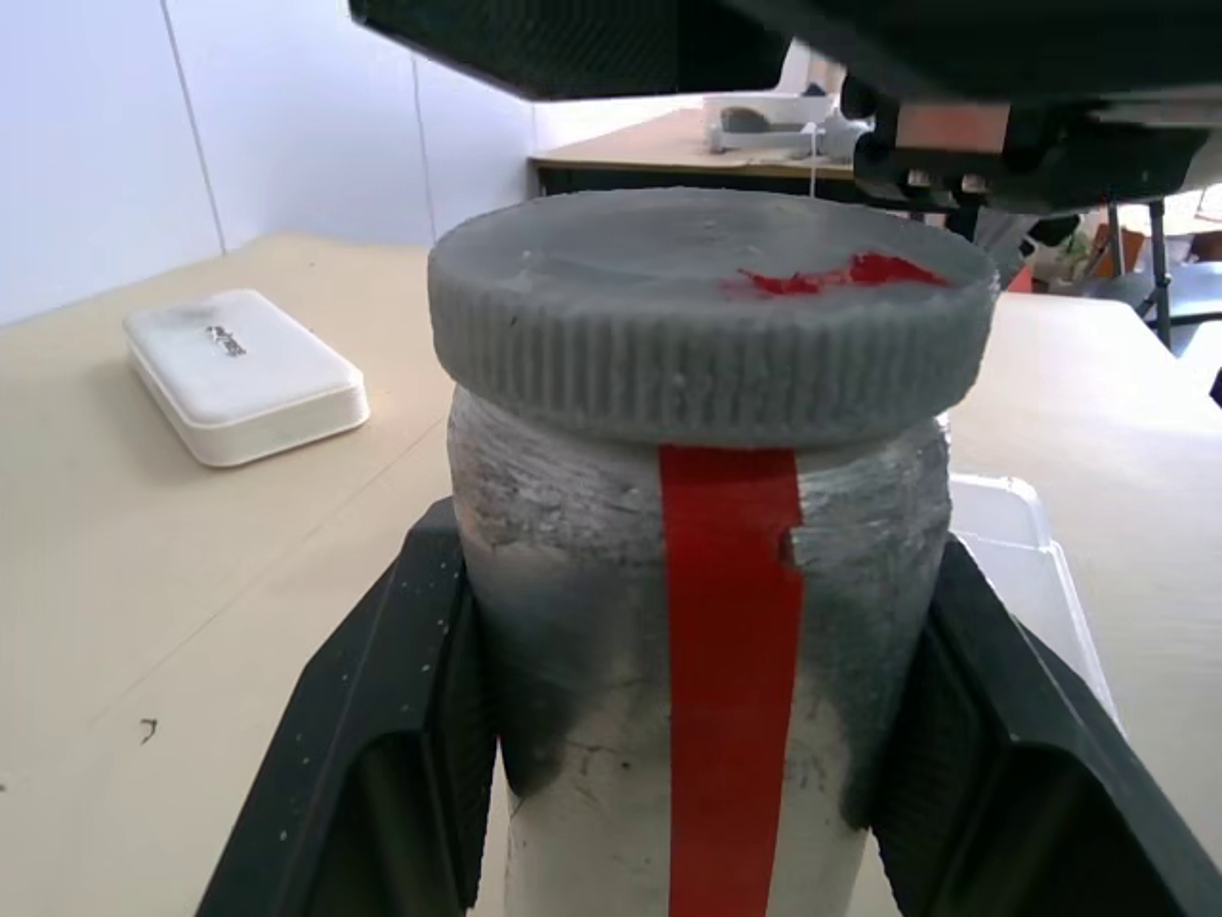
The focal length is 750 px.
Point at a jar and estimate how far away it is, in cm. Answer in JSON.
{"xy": [701, 501], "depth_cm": 5.5}
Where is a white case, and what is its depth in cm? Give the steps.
Pixel: (249, 386)
Endpoints: (156, 398), (325, 344)
Size in the image = √((325 - 156)² + (398 - 344)²) = 177 px
Physical size ≈ 8.9 cm
Distance from the camera = focal length · physical size / size in the image = 750 · 8.9 / 177 = 37.7 cm
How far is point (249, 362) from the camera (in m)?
0.398
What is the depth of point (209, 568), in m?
0.295
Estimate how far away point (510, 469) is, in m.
0.060
